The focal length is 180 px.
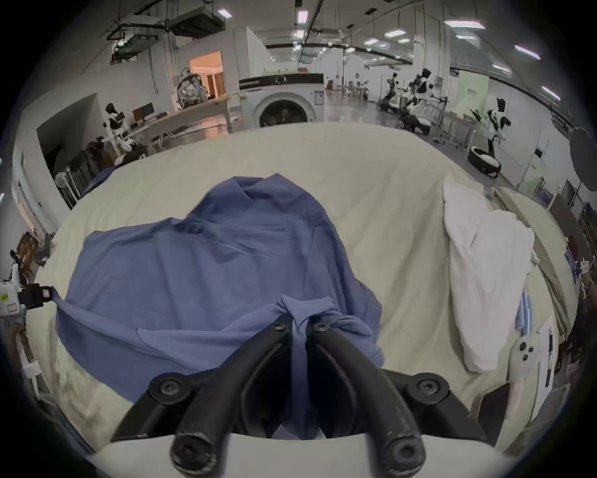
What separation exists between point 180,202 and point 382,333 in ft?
1.354

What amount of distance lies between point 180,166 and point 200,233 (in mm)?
385

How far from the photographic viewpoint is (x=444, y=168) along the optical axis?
0.397 m

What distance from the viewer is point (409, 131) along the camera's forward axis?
277.6 centimetres

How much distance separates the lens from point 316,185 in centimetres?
31.9

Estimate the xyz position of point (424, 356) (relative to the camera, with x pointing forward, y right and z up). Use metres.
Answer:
(0.128, 0.134, -0.125)

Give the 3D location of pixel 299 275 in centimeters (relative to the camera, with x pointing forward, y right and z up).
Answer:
(20.3, 0.1, -4.2)

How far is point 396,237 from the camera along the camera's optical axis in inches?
9.09

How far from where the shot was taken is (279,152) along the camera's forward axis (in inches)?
17.04

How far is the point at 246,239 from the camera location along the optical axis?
23.6cm

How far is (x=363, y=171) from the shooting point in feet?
1.157

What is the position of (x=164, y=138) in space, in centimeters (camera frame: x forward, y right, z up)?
(332.3, -355.9, 266.8)

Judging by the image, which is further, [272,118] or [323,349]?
[272,118]

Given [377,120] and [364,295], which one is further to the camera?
[377,120]

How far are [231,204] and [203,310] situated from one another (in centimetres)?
15.7

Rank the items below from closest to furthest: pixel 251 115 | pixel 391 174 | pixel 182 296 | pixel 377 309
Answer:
pixel 377 309, pixel 182 296, pixel 391 174, pixel 251 115

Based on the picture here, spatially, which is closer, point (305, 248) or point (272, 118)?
point (305, 248)

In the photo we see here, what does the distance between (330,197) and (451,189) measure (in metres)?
0.311

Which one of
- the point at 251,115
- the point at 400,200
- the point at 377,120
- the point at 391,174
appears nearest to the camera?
the point at 400,200

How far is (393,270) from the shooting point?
19.9 cm

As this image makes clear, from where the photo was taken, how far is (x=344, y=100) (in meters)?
5.245

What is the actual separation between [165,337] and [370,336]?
185 mm

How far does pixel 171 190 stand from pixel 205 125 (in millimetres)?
4590
